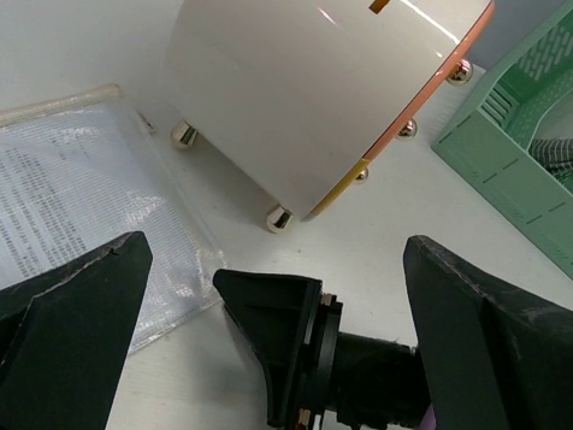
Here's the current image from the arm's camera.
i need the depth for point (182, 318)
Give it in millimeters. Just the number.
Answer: 395
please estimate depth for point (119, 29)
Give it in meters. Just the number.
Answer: 0.504
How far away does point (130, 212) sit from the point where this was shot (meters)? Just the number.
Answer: 0.416
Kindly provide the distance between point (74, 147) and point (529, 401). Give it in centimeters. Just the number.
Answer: 42.5
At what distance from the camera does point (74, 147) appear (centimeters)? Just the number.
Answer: 42.1
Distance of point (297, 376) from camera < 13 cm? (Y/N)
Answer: N
